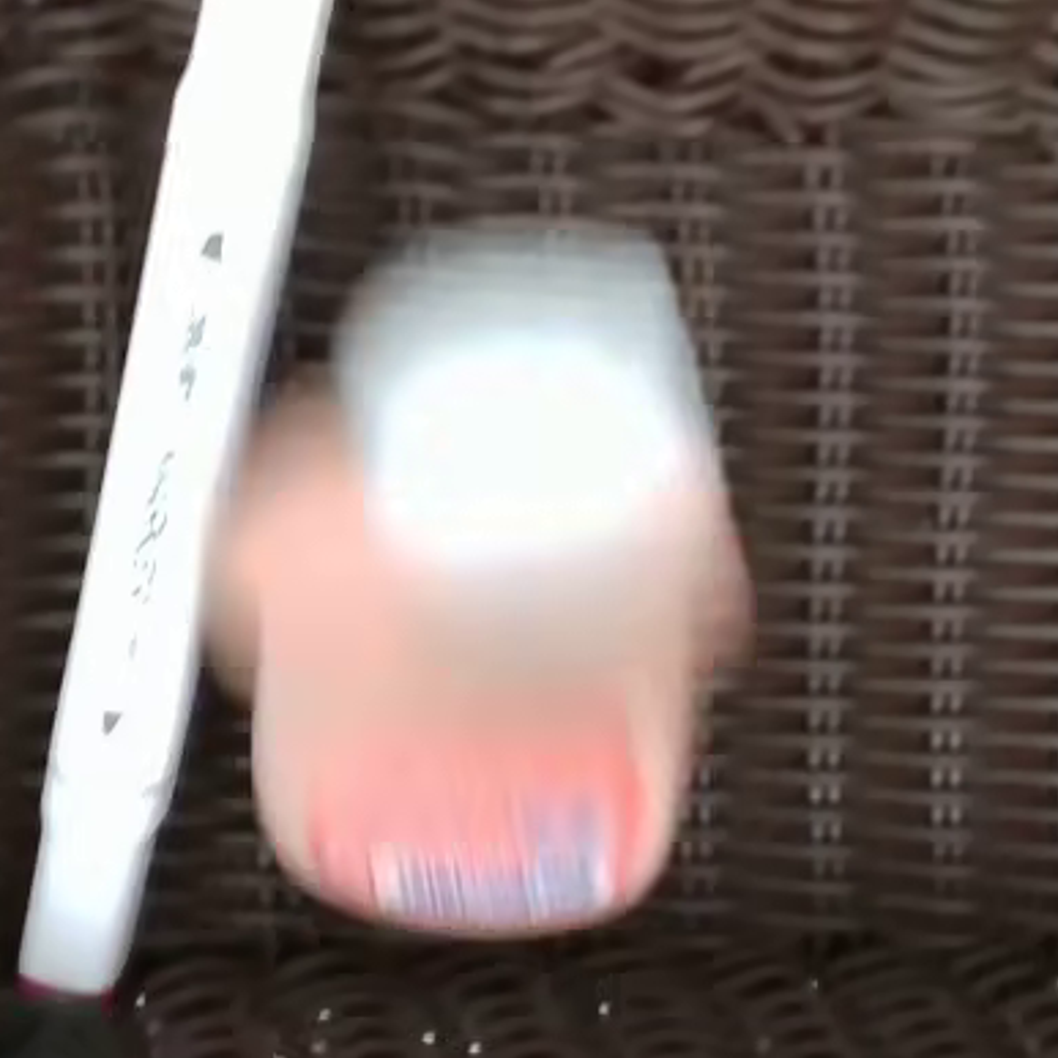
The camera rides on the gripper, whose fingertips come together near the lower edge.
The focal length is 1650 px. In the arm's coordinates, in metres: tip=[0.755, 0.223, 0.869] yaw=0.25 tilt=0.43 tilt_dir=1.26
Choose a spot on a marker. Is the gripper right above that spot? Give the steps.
Marker: at (181, 487)
Spot straight below the gripper: (398, 827)
Offset right in the picture ≈ -0.027 m
Offset up in the picture ≈ 0.046 m
Picture right, in the arm's axes = (cos(yaw), sin(yaw)) = (cos(0.25), sin(0.25)) = (0.969, 0.247)
Picture up, in the arm's axes = (-sin(yaw), cos(yaw)) = (-0.247, 0.969)
Move = offset right · picture right + offset up · picture up = -0.027 · (0.969, 0.247) + 0.046 · (-0.247, 0.969) = (-0.038, 0.038) m
Target = tip + move = (0.755, 0.223) + (-0.038, 0.038) = (0.717, 0.261) m
Distance to move = √((-0.038)² + 0.038²) = 0.054 m
Lined up (within 0.02 m)? 0.054 ≥ 0.02, so no
